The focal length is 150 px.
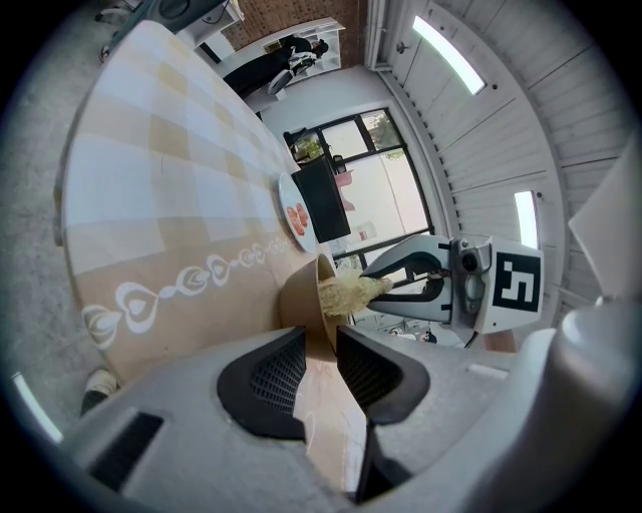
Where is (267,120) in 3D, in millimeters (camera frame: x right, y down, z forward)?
(-1060, -2613, 2327)

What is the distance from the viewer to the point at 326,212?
0.39 meters

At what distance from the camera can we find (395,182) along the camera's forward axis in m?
2.57

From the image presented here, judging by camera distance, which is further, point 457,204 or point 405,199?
point 405,199

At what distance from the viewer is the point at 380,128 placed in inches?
94.21

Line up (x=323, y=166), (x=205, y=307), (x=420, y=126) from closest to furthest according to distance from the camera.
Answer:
1. (x=205, y=307)
2. (x=323, y=166)
3. (x=420, y=126)

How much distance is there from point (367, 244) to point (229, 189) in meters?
2.90

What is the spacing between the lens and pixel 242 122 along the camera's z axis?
153 millimetres

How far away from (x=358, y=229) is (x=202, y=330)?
2.36 meters

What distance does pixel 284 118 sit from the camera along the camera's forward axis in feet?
7.60

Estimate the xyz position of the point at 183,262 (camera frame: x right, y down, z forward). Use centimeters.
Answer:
(-7.1, 0.5, 6.2)

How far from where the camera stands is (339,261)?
294.5 cm

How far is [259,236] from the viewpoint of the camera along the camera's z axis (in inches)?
5.60

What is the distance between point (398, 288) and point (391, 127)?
10.728 feet

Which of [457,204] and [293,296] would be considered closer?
[293,296]

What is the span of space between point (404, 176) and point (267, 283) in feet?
10.74

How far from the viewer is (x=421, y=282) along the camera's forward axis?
8.870ft
